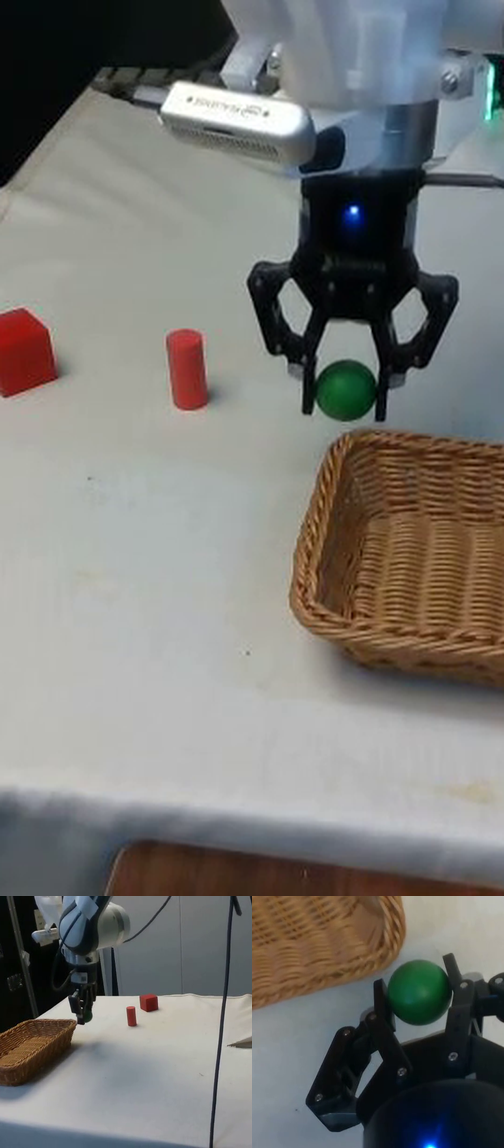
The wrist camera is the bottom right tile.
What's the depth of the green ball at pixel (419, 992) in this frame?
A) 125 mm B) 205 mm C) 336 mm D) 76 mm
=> B
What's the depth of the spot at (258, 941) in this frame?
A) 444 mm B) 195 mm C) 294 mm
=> C
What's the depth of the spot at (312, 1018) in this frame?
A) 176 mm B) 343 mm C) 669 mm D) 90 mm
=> B
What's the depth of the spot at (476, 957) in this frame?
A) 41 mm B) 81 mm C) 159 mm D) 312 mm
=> D
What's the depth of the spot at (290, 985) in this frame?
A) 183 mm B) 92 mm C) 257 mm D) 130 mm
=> C
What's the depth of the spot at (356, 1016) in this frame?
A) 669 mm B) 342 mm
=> B
